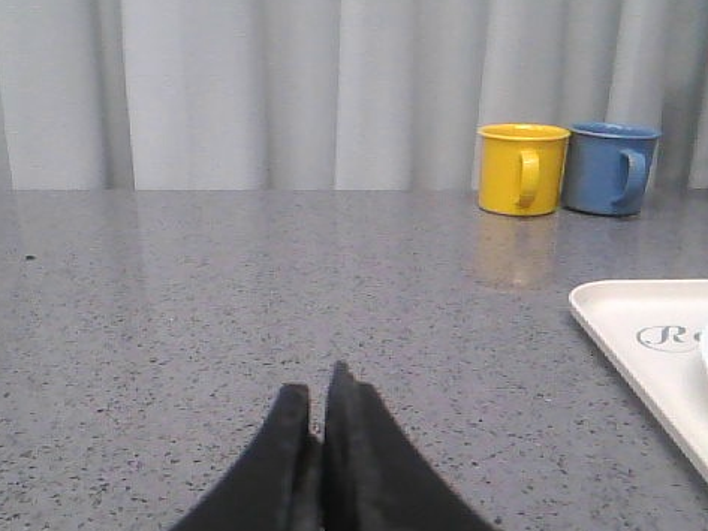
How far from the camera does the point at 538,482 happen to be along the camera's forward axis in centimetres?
27.0

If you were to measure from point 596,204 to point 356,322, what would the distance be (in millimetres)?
311

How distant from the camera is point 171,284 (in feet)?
1.524

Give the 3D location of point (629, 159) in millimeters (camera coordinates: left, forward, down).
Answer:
(-219, 596, -85)

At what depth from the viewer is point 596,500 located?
26.1 cm

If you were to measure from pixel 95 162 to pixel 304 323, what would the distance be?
396 mm

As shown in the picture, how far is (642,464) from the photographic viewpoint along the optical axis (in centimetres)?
28.3

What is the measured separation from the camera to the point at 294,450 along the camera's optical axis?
0.095 m

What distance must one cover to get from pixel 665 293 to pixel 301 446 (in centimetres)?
38.4

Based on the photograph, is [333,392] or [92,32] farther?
[92,32]

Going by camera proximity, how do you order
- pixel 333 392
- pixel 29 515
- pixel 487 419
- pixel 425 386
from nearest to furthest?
pixel 333 392 → pixel 29 515 → pixel 487 419 → pixel 425 386

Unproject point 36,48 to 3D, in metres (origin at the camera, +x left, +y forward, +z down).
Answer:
(0.288, 0.663, -0.197)

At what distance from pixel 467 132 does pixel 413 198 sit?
0.092m

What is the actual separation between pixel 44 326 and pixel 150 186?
33.0 cm

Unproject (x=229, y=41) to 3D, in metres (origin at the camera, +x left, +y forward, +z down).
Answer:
(0.113, 0.668, -0.204)

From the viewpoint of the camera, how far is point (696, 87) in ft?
2.356

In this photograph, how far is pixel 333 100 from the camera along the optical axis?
699 millimetres

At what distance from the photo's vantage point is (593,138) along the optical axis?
0.616m

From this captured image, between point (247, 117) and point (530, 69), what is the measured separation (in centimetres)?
26.8

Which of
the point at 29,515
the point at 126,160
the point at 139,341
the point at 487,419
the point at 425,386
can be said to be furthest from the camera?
the point at 126,160

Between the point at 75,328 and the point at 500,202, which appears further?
the point at 500,202

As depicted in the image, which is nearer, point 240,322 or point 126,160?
point 240,322

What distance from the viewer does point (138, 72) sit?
2.212 feet
